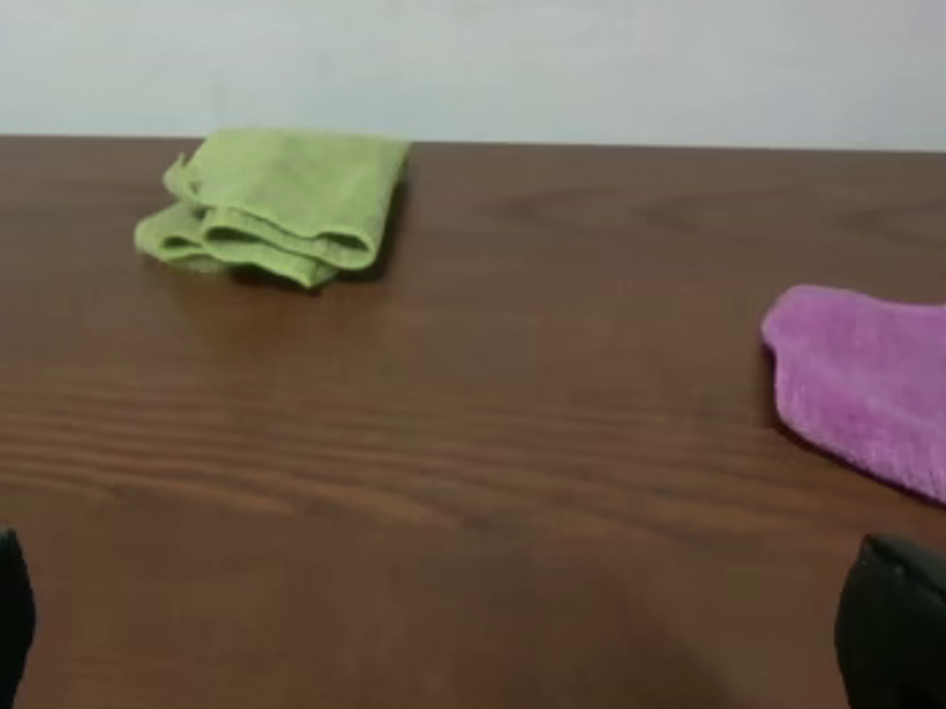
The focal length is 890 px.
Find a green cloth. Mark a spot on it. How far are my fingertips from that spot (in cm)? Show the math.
Where the fingertips would meet: at (417, 580), depth ≈ 9.5 cm
Green cloth: at (284, 192), depth ≈ 48.3 cm
Ahead = object depth - fingertip depth = 48.3 - 9.5 = 38.8 cm
Right of the fingertips ≈ -7.6 cm
Down from the fingertips ≈ -7.4 cm
Total distance = sqrt(ahead^2 + right^2 + down^2) = sqrt(38.8^2 + (-7.6)^2 + (-7.4)^2) = 40.2 cm
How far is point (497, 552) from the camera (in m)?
0.313
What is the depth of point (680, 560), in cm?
30.6
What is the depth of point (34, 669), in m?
0.281
